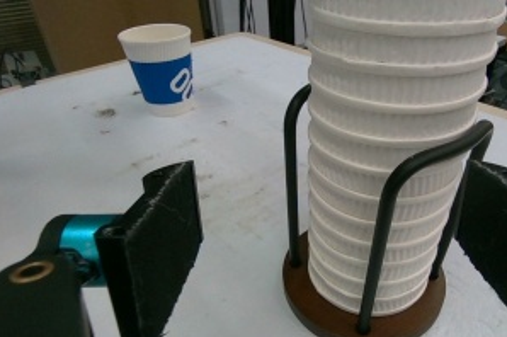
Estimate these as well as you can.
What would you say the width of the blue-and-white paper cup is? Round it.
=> about 7 cm
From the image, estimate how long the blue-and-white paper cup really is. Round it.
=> about 11 cm
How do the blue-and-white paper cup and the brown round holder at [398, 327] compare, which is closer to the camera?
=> the brown round holder
